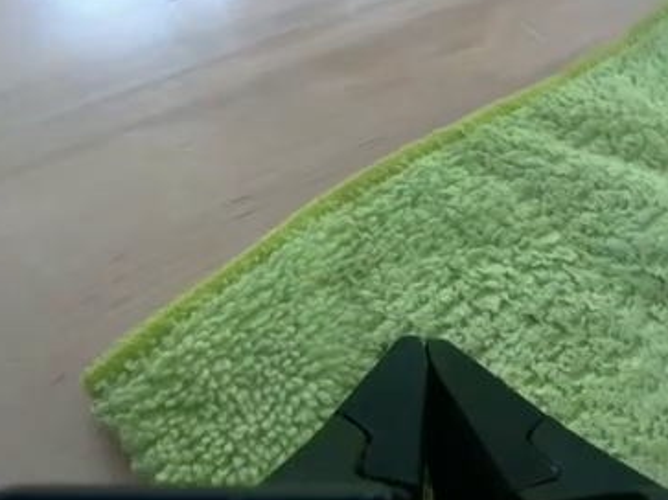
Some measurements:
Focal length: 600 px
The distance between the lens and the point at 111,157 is 10.9 cm.
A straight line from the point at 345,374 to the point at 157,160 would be 5.1 cm long.
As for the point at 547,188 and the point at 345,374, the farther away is the point at 547,188.
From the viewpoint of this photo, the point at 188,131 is 11.4 cm away.
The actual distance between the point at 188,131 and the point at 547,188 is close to 7.1 cm.
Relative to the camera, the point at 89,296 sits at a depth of 9.7 cm.
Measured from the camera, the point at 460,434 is 7.5 cm away.
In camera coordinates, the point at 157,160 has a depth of 11.0 cm.
